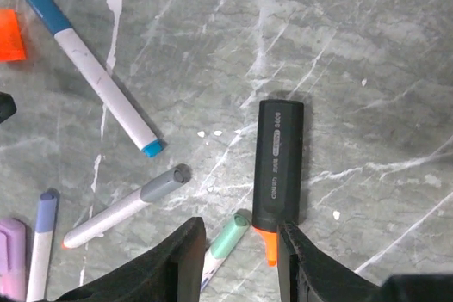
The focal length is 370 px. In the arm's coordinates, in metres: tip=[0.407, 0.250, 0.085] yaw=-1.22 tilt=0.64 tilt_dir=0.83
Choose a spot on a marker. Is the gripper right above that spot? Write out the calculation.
Marker: at (276, 179)
Where the gripper would land: (281, 184)
Offset right in the picture ≈ -0.002 m
Offset up in the picture ≈ 0.002 m
Picture right, in the arm's axes = (cos(yaw), sin(yaw)) = (cos(-1.22), sin(-1.22)) = (0.344, -0.939)
Picture up, in the arm's axes = (-sin(yaw), cos(yaw)) = (0.939, 0.344)
Move = offset right · picture right + offset up · picture up = -0.002 · (0.344, -0.939) + 0.002 · (0.939, 0.344) = (0.001, 0.003) m
Goal = tip + move = (0.407, 0.250) + (0.001, 0.003) = (0.408, 0.253) m
Length of the move = √(0.001² + 0.003²) = 0.003 m
Lined up (within 0.02 m)? 0.003 < 0.02, so yes
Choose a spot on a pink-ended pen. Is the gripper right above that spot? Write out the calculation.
Pink-ended pen: at (8, 233)
Where the gripper would land: (281, 184)
Offset right in the picture ≈ -0.221 m
Offset up in the picture ≈ -0.064 m
Picture right, in the arm's axes = (cos(yaw), sin(yaw)) = (cos(-1.22), sin(-1.22)) = (0.344, -0.939)
Picture up, in the arm's axes = (-sin(yaw), cos(yaw)) = (0.939, 0.344)
Move = offset right · picture right + offset up · picture up = -0.221 · (0.344, -0.939) + (-0.064) · (0.939, 0.344) = (-0.136, 0.186) m
Goal = tip + move = (0.407, 0.250) + (-0.136, 0.186) = (0.271, 0.436) m
Length of the move = √((-0.136)² + 0.186²) = 0.230 m
Lined up (within 0.02 m)? 0.230 ≥ 0.02, so no
